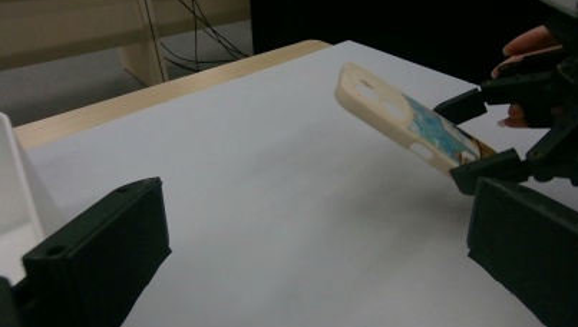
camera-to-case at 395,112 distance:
21.3 centimetres
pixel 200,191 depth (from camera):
29.7 centimetres
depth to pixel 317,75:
50.8 centimetres
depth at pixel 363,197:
29.9 centimetres
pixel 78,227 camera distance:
6.4 centimetres
